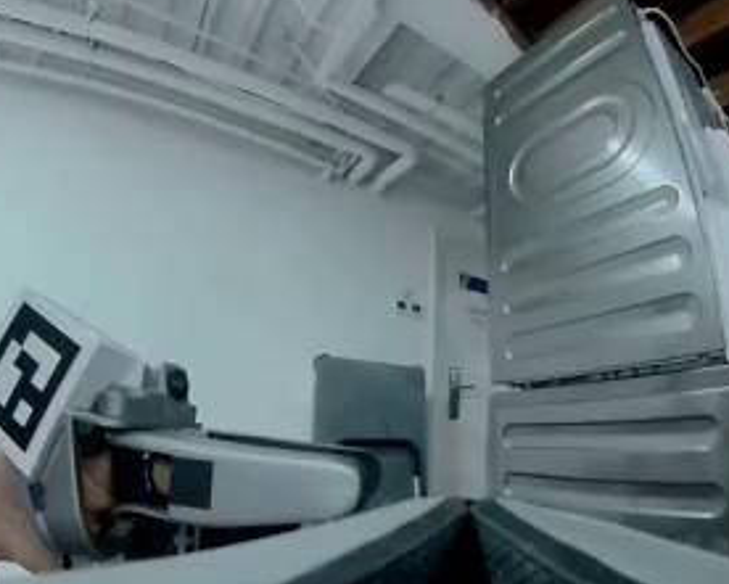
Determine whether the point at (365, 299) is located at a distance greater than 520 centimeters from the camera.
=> no
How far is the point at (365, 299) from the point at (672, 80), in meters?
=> 2.023 meters
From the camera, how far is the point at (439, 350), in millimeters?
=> 2564 millimeters
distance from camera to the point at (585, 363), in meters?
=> 0.594 meters
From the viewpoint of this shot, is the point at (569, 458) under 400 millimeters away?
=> no
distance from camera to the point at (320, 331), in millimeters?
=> 2261 millimeters
